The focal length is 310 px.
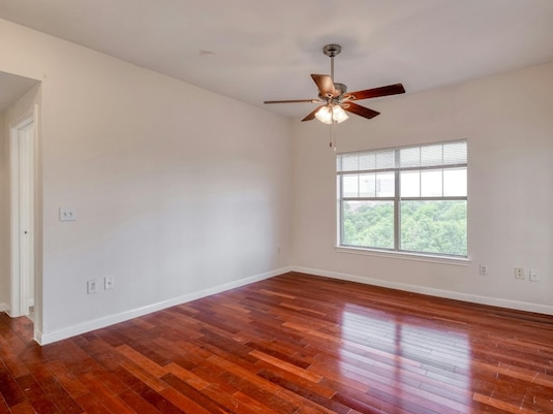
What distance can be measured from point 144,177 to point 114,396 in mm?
2232

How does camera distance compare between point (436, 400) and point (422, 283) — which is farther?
point (422, 283)

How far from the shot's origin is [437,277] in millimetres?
4164

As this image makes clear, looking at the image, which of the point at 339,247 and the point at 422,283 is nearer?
the point at 422,283

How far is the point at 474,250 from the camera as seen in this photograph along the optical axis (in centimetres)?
388

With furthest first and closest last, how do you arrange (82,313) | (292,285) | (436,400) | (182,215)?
(292,285) → (182,215) → (82,313) → (436,400)

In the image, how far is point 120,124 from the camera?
3401 mm

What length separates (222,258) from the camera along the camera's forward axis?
451 cm

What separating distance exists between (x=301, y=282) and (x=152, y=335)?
246cm

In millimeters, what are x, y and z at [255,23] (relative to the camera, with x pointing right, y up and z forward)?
(-175, 1562, 2669)

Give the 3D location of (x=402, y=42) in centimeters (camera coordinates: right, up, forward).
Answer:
(120, 156, 296)

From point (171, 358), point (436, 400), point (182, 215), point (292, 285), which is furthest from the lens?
point (292, 285)

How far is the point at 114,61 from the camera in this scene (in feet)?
11.0

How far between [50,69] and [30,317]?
2.67m

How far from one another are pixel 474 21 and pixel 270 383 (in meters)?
3.31

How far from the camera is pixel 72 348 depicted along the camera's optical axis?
9.22 ft

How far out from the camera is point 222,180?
450 centimetres

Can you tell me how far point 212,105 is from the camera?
4.34 meters

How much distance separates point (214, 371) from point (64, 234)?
191 centimetres

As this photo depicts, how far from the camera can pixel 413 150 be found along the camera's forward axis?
173 inches

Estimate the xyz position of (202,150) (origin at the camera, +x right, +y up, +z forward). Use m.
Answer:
(-0.99, 0.76, 4.22)

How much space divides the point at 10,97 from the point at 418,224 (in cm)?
506

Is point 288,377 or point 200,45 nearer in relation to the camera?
point 288,377
